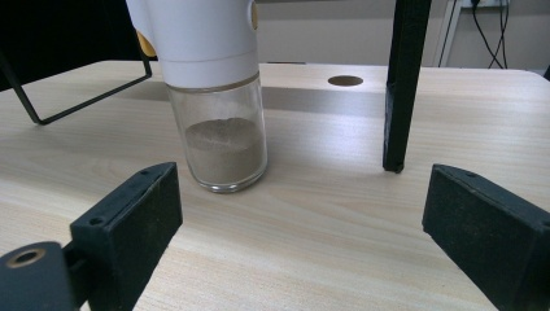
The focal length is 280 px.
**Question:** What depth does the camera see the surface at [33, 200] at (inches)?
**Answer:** Looks like 8.1in.

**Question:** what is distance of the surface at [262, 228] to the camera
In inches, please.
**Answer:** Estimated at 6.7in.

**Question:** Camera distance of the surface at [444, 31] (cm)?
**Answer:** Around 109.1cm.

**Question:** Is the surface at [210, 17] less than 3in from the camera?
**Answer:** No

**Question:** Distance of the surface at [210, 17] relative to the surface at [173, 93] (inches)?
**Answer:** It's about 2.0in.

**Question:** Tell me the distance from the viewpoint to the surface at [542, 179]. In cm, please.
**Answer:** 19.6cm, roughly.

